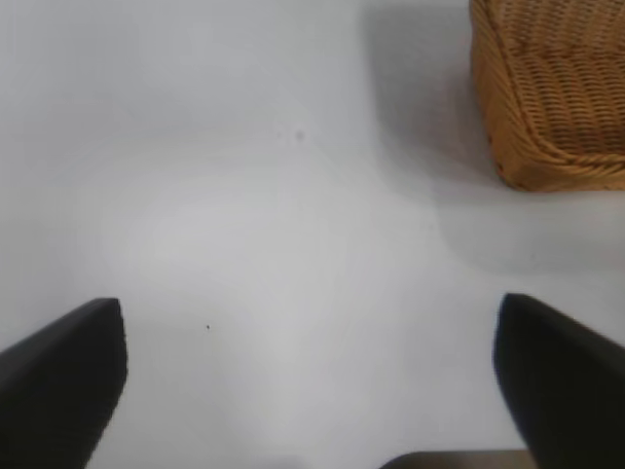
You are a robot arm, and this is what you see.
- Check whether the distance from the camera to the spot at pixel <261, 172> exceeds 50 cm. Write 1 for yes and 0 for no.
= 0
- Taking the spot at pixel <600, 177> as the closer one, how much farther is the spot at pixel <180, 161>, in cm?
= 6.9
- how far away is the spot at pixel <472, 66> from the camera in this shot
(in cm)
= 42.1
- What depth would a depth sensor at the camera report for the spot at pixel <599, 118>, in cm?
= 43.0
- Estimate depth: the spot at pixel <225, 317>. (in cm)
= 35.3
- Depth estimate for the spot at pixel <232, 110>, please. (in cm)
= 42.2
- How far are the spot at pixel <599, 118> and the spot at pixel <472, 66> from each other, in cm?
= 11.4
- how far apart the spot at pixel <261, 172> and the spot at pixel <232, 110>
(in cm)
= 6.1
